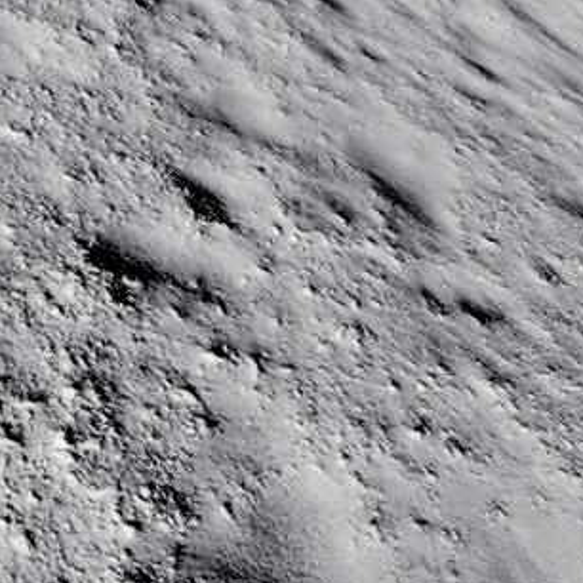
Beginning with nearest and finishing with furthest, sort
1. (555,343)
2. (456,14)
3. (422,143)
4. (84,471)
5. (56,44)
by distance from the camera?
(84,471), (555,343), (56,44), (422,143), (456,14)

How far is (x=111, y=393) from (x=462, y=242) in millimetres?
3620

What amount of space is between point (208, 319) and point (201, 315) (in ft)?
0.18

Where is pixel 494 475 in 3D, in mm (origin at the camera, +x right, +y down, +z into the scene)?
(1211, 1133, 3761)

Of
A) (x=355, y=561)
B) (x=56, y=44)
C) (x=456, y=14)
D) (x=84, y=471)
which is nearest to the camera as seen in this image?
(x=84, y=471)

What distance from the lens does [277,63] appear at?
6.72 m

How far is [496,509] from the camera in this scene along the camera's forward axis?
357 cm

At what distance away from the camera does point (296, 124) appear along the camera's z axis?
5.99 meters

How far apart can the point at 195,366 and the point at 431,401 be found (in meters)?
1.59

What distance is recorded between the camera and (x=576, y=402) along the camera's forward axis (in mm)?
4598

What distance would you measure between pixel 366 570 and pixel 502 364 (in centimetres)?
216

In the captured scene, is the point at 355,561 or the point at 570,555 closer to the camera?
the point at 355,561

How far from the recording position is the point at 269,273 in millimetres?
4367

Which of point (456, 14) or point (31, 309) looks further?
point (456, 14)

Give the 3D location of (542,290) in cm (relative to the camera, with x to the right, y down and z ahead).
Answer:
(214, 3, 559)

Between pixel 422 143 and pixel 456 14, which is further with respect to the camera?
pixel 456 14

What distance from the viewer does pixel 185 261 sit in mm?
4119

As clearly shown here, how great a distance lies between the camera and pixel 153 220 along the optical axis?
431cm

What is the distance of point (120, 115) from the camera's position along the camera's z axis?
504 centimetres

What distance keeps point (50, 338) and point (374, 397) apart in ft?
6.53

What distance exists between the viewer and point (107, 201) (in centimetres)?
427

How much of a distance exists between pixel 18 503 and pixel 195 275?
6.34 ft

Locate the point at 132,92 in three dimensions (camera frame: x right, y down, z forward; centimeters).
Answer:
(-140, -169, 533)
